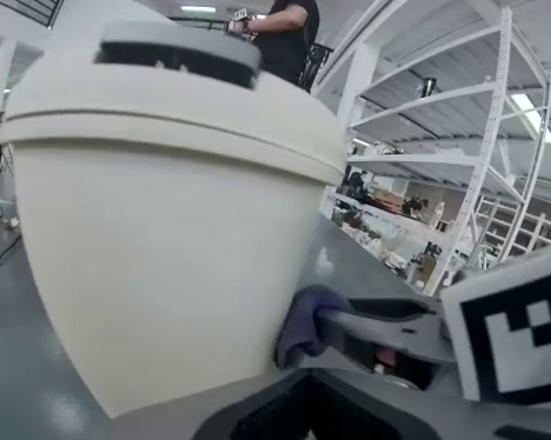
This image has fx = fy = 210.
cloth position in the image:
(304, 326)
